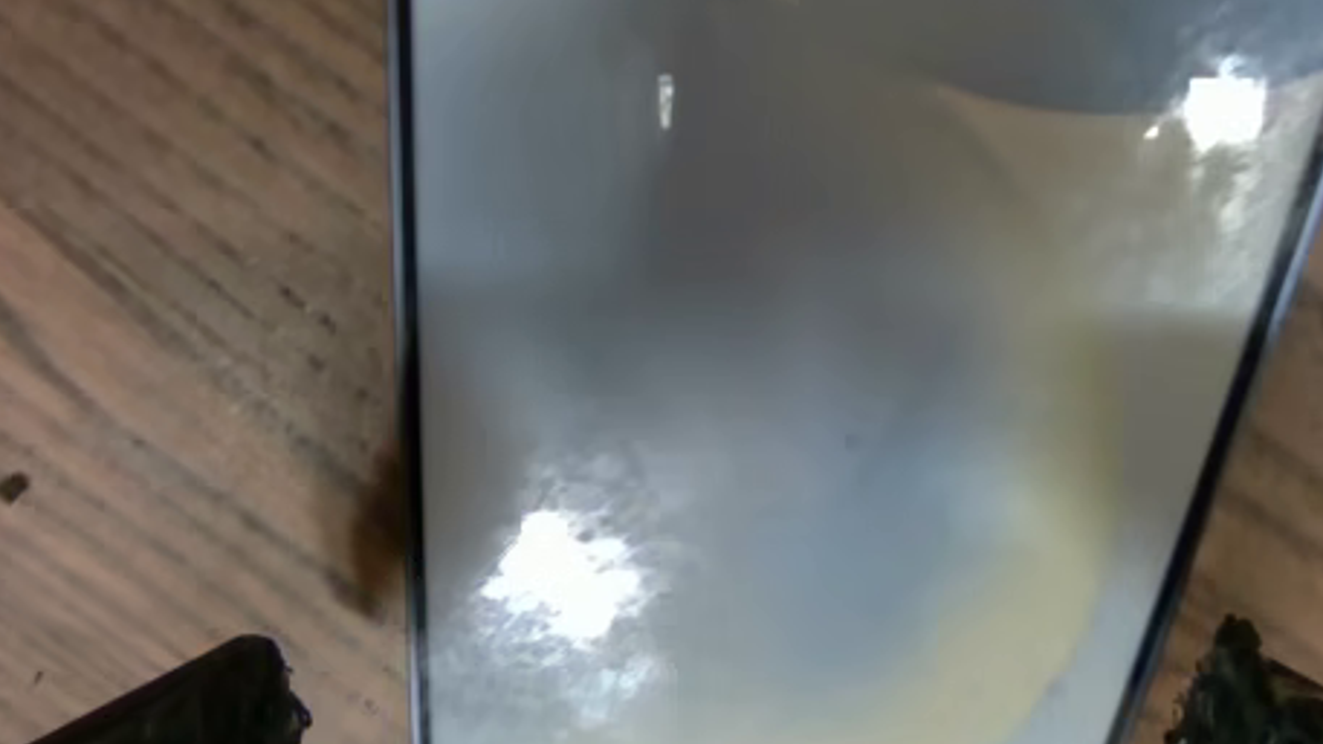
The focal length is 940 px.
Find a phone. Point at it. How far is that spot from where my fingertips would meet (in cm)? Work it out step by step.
Where the fingertips would meet: pixel (745, 693), depth ≈ 9.5 cm
Phone: pixel (872, 108), depth ≈ 7.9 cm
Forward = object depth - fingertip depth = 7.9 - 9.5 = -1.6 cm
Right of the fingertips ≈ 1.1 cm
Down from the fingertips ≈ -5.5 cm
Total distance = √(forward² + right² + down²) = √((-1.6)² + 1.1² + (-5.5)²) = 5.8 cm
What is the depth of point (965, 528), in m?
0.09
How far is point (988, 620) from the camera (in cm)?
9.7
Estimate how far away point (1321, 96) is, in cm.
7.9
